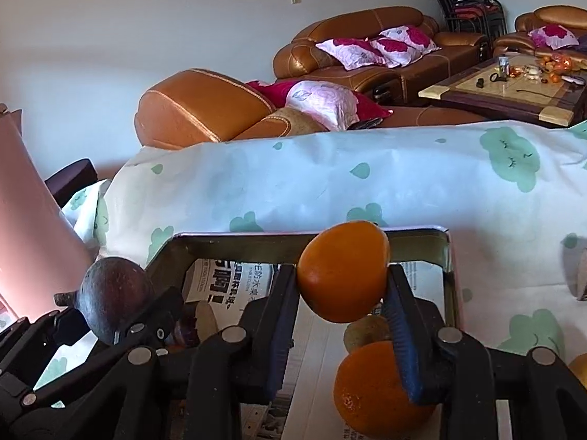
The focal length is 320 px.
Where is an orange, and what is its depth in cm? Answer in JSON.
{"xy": [341, 268], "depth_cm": 11.0}
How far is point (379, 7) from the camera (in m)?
3.041
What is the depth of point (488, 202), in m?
0.198
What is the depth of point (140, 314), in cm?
12.3
